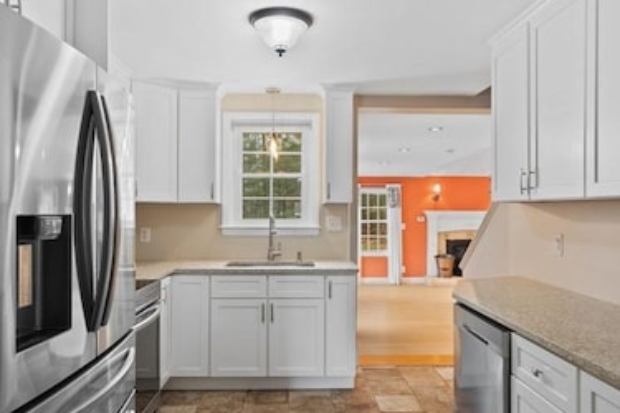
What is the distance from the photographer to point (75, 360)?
148 centimetres

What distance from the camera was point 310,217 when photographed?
4.77m

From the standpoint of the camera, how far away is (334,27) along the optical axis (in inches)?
118

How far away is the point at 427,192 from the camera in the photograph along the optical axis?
460 inches

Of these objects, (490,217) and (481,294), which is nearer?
(481,294)

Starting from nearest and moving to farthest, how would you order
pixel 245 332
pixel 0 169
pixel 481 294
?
pixel 0 169 < pixel 481 294 < pixel 245 332

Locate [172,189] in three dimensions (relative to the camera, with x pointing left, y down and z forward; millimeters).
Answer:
(1126, -140, 4346)

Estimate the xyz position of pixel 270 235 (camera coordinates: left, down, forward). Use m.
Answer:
(0.35, 0.26, 4.64)

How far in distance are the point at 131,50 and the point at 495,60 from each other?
2270 millimetres

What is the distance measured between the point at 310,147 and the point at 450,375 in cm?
230

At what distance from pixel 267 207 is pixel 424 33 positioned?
223 centimetres

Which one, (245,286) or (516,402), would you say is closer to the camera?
(516,402)

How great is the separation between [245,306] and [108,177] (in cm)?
248

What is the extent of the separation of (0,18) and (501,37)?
8.55 ft

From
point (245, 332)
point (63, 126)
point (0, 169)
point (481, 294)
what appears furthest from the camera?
point (245, 332)

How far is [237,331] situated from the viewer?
3958 millimetres

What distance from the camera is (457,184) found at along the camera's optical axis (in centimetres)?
1170

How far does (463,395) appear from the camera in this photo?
103 inches

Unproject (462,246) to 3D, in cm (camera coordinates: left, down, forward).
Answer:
(-327, 88, 1143)

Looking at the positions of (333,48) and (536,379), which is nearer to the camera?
(536,379)

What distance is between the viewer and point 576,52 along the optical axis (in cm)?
227

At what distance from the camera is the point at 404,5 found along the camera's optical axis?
8.77 feet

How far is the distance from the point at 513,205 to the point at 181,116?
2664 millimetres
